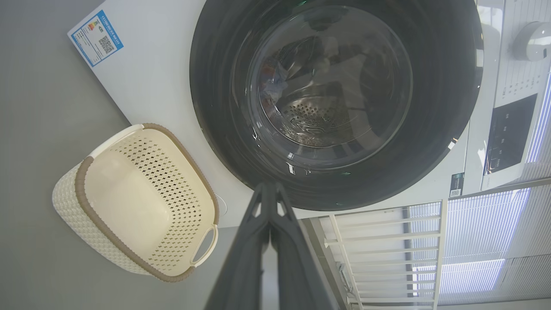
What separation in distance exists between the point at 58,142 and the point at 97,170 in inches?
3.27

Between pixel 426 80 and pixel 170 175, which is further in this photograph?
pixel 170 175

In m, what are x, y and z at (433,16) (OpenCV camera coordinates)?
(0.221, -0.188, 0.283)

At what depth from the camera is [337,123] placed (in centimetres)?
43.3

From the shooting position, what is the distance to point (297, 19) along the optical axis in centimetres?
33.5

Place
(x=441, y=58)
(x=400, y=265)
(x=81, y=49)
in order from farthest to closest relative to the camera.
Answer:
(x=400, y=265) → (x=81, y=49) → (x=441, y=58)

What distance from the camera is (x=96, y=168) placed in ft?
1.319

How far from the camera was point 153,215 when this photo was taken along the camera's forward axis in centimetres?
49.6

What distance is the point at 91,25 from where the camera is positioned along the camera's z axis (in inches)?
15.34

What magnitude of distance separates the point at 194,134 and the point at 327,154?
302 mm

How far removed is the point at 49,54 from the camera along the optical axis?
0.358 meters

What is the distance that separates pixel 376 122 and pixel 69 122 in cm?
57.2

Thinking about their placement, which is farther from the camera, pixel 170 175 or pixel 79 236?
pixel 170 175

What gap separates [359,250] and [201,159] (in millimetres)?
1675

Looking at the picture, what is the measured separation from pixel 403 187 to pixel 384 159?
0.065 m

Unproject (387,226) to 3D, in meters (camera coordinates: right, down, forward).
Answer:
(0.830, 0.567, 1.546)

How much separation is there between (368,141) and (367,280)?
6.486 ft

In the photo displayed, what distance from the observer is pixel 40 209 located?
0.300m

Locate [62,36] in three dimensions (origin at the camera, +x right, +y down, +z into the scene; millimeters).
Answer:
(-415, -223, 385)

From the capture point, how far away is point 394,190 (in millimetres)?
410

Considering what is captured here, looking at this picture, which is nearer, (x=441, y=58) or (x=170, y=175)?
(x=441, y=58)

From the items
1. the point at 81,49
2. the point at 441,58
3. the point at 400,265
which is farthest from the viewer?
the point at 400,265

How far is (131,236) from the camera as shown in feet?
1.414
